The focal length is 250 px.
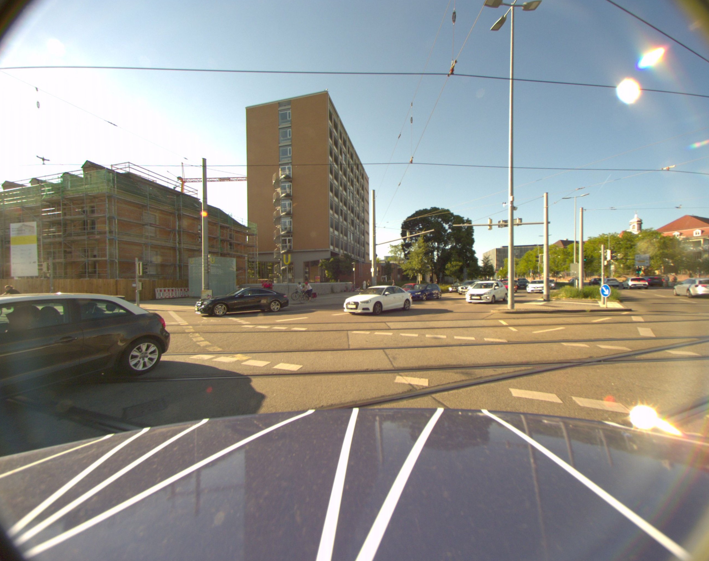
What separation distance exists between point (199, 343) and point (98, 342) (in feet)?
11.5

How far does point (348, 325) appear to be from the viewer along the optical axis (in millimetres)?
9582

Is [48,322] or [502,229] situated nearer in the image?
[48,322]

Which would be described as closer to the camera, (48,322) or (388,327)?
(48,322)

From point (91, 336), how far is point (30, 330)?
1.98 feet

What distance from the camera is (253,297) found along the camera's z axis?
13.4 metres

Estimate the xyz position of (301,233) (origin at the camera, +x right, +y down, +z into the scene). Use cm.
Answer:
(-1038, -934, 4957)

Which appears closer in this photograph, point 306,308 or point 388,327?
point 388,327

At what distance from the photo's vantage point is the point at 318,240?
4876 centimetres

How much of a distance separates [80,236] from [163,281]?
30.8 ft

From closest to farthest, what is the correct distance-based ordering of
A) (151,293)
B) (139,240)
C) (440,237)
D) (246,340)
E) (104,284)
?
(246,340)
(104,284)
(151,293)
(139,240)
(440,237)

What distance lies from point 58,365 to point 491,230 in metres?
21.8

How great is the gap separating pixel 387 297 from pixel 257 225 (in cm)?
3829

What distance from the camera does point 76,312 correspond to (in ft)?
12.0

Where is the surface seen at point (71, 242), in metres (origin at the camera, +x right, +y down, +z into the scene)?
(-28.73, -3.84, 25.61)

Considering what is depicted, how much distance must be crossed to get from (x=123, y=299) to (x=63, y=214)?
14625 millimetres

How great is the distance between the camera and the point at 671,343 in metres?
6.42

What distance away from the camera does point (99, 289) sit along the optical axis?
2131cm

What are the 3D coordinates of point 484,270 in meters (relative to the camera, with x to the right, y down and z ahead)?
(29.49, -2.20, 56.62)

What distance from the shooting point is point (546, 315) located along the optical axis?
10961 millimetres

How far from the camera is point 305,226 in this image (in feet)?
162

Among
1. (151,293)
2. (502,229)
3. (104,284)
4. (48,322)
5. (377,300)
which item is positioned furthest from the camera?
(151,293)

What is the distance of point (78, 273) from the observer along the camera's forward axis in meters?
25.5
